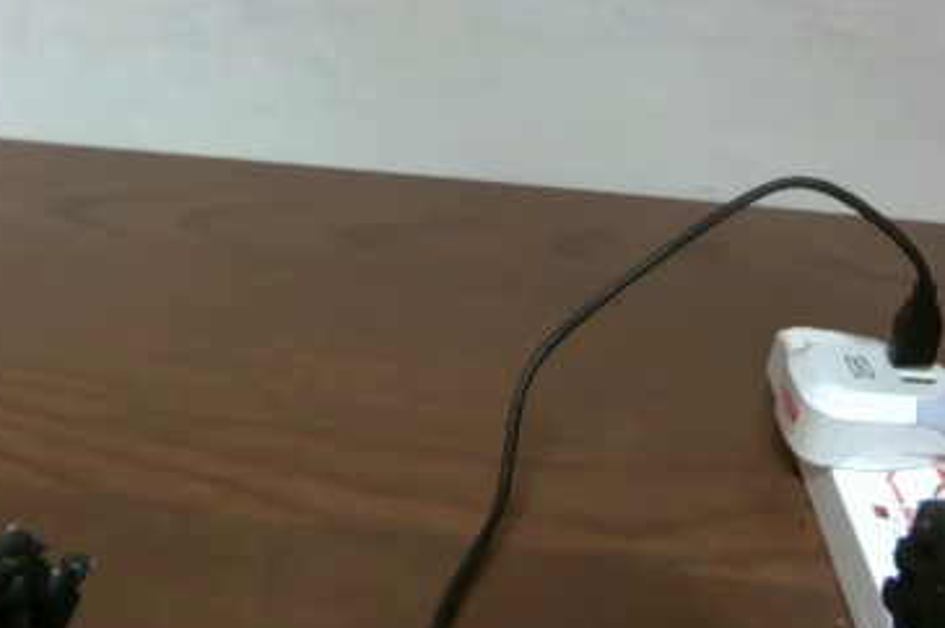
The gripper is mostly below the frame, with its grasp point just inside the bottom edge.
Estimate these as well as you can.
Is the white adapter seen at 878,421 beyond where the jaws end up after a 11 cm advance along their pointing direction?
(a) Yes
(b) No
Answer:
a
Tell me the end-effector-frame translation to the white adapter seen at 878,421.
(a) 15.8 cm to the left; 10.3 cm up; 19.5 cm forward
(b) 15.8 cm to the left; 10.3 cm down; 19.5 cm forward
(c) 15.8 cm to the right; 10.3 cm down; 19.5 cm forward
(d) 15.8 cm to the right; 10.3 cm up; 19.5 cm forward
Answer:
c
